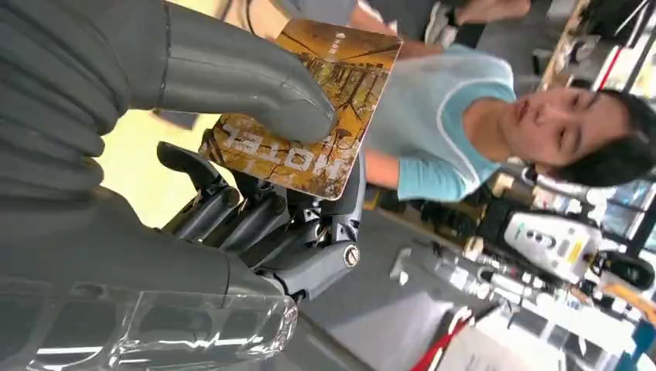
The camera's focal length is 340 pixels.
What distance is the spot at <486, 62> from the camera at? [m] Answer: 0.77 m, roughly.
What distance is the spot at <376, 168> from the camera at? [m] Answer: 0.73 m, roughly.
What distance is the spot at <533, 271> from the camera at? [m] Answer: 1.70 m, roughly.
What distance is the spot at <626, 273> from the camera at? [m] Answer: 1.58 m, roughly.
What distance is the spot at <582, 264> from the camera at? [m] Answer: 1.55 m, roughly.
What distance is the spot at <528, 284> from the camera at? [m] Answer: 1.69 m, roughly.
